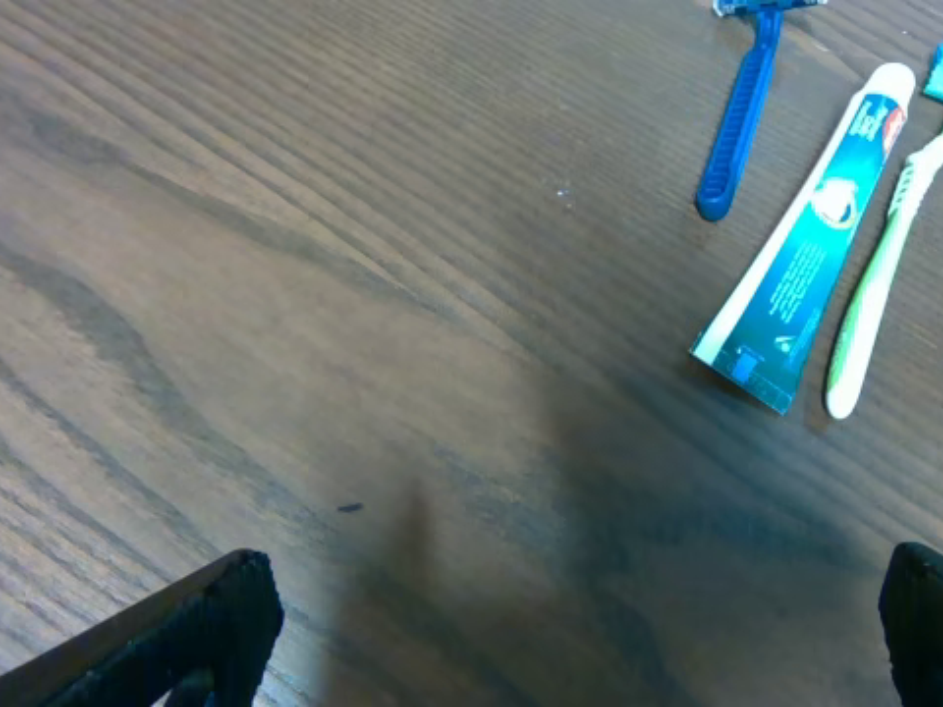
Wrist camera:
1. During a left-to-right gripper sweep in the camera's view, is the toothpaste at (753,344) reached before or after the gripper's present spot?
After.
2. Which side of the frame should the arm head for if it wants to touch the toothpaste: left or right?
Right.
